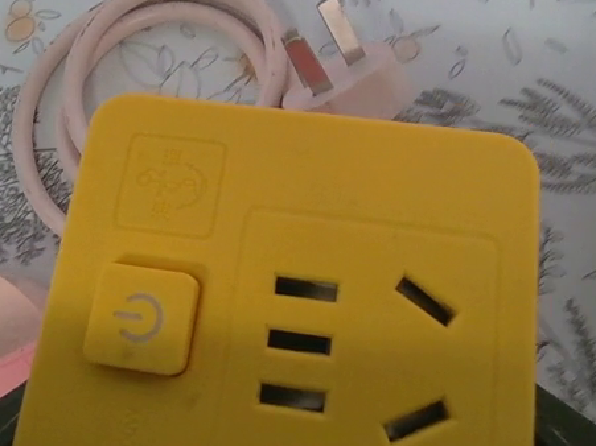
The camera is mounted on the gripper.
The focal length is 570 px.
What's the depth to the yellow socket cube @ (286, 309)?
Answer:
Approximately 6.8 centimeters.
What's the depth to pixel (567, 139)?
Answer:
Approximately 18.1 centimeters.
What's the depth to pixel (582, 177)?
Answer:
Approximately 17.8 centimeters.
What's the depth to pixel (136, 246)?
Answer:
Approximately 6.9 centimeters.
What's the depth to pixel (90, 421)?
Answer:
Approximately 6.5 centimeters.
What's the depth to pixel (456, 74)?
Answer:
Approximately 19.0 centimeters.
